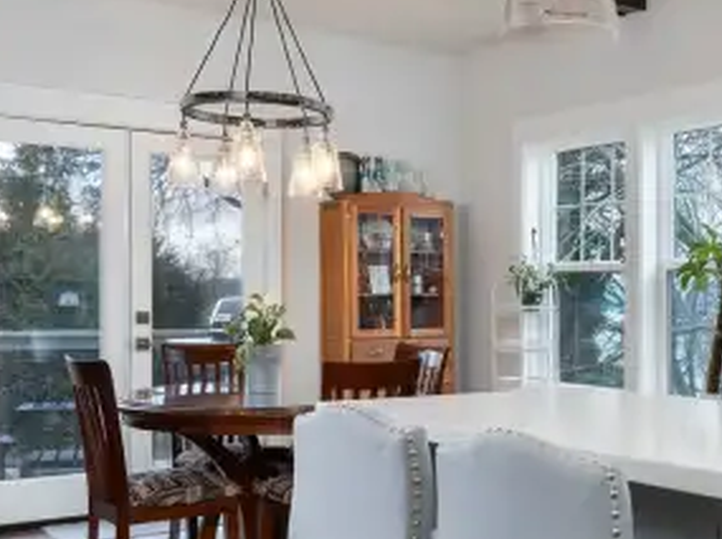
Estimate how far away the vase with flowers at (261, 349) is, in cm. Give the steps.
Endpoints: (250, 294), (276, 404)
Real size ≈ 43.5 cm
Apparent size = √((276 - 250)² + (404 - 294)²) = 113 px
Focal length ≈ 1050 px
Depth = focal length × real size / apparent size = 1050 × 43.5 / 113 = 404.2 cm
